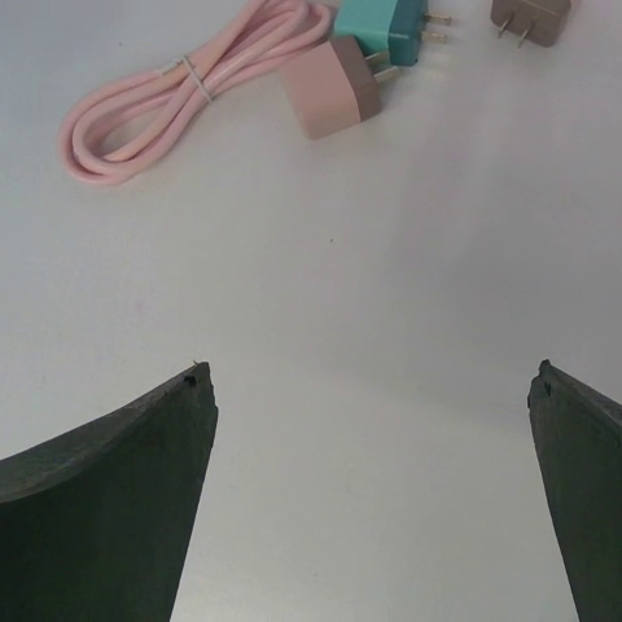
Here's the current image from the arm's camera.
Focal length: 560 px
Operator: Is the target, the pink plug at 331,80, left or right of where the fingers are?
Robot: Left
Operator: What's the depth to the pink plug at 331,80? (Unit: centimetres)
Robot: 29.4cm
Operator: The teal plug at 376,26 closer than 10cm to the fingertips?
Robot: No
